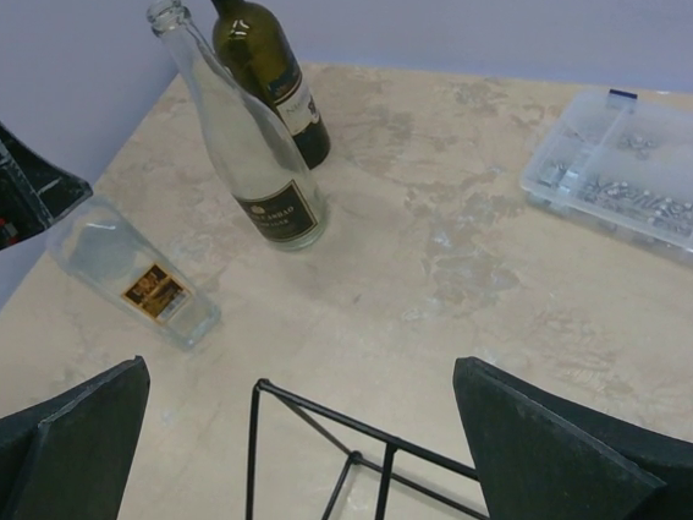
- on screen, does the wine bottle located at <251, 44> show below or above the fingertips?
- above
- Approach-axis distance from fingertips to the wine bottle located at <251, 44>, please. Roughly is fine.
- 43 cm
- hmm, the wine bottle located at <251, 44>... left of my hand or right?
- left
